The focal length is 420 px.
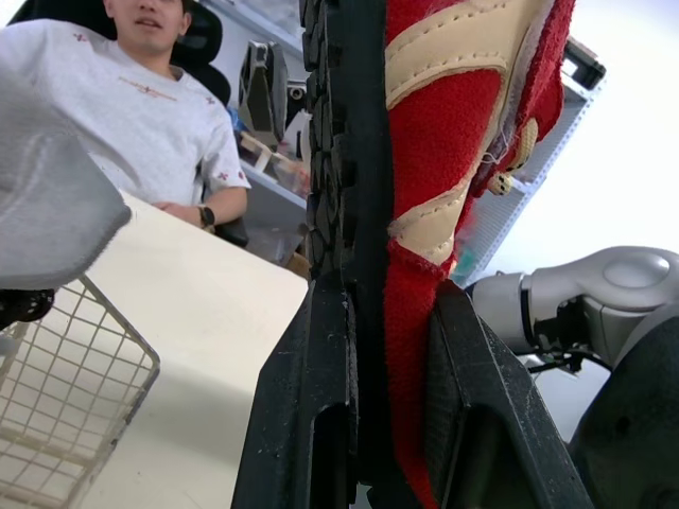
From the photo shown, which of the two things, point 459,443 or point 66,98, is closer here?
point 459,443

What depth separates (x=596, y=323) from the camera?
27.1 centimetres

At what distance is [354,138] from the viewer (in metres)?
0.084

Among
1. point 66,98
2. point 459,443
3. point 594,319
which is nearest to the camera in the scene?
point 459,443

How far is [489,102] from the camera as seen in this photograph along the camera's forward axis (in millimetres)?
74

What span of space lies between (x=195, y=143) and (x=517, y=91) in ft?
3.243

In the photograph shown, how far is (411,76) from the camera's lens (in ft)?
0.247

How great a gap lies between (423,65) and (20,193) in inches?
3.27

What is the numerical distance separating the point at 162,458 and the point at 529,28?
1.069ft

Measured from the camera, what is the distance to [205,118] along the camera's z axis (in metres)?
0.978

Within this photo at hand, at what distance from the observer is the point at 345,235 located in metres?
0.083

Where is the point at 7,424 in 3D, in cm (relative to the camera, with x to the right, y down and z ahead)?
(-20.7, 10.8, 25.5)

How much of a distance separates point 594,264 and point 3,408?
0.401 metres

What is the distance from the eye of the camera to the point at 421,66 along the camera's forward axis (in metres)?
0.074

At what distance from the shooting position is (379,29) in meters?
0.082

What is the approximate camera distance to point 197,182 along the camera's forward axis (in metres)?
0.997

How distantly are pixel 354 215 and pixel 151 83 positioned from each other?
3.343 ft

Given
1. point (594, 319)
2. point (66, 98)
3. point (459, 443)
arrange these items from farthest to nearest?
point (66, 98)
point (594, 319)
point (459, 443)

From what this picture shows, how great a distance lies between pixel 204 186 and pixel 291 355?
1.016 metres

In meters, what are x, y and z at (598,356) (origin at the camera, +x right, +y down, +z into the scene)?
(0.171, 0.071, 0.278)

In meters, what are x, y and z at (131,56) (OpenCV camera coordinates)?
(-0.470, -0.430, 0.921)

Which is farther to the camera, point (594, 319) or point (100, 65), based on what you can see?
point (100, 65)
